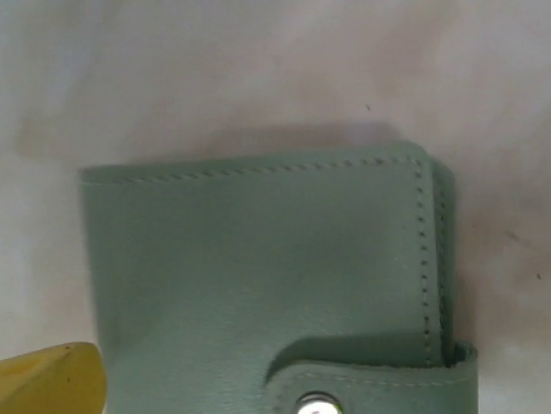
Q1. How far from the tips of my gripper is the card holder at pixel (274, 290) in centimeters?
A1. 2.1 centimeters

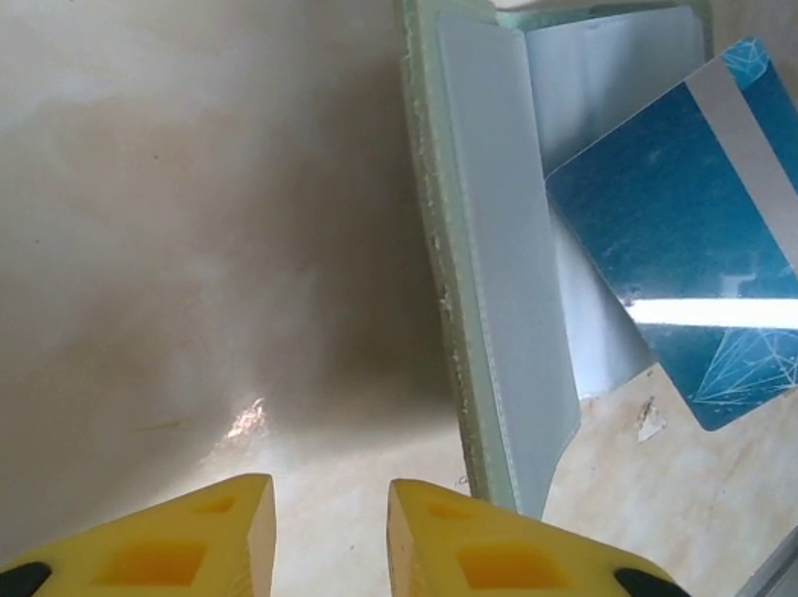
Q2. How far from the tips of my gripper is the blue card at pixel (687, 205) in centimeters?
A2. 11.0 centimeters

